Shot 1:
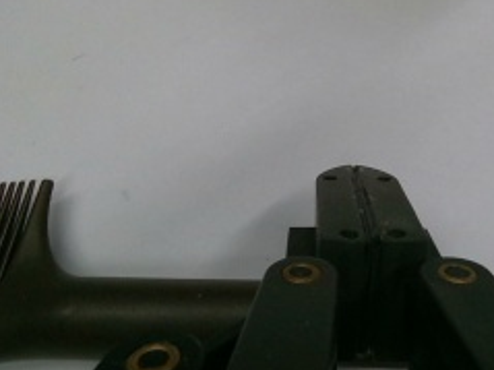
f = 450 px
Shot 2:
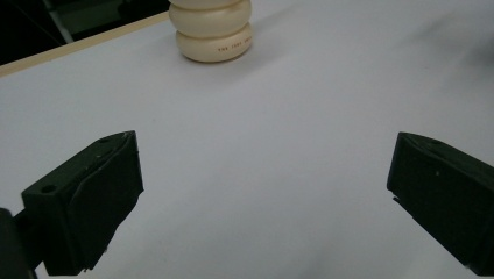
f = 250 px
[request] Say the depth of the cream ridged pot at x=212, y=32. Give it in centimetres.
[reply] 29.1 centimetres.
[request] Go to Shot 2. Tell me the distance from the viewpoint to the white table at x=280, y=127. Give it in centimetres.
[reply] 23.5 centimetres.
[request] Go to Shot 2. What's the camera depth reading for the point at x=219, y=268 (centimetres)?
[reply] 15.3 centimetres.
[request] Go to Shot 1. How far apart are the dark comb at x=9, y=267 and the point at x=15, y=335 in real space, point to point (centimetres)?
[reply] 1.5 centimetres.
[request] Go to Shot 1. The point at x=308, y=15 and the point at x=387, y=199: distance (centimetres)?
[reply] 8.4 centimetres.
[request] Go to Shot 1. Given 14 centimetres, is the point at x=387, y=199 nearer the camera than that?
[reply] Yes.
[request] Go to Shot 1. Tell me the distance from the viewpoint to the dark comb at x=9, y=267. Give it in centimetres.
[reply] 10.4 centimetres.
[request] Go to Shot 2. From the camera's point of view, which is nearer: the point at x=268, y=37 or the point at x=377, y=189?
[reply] The point at x=377, y=189.
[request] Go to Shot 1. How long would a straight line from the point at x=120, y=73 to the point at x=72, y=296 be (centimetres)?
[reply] 7.7 centimetres.
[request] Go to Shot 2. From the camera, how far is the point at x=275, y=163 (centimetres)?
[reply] 20.7 centimetres.
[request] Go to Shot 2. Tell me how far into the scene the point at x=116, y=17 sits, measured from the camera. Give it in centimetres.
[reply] 152.4 centimetres.
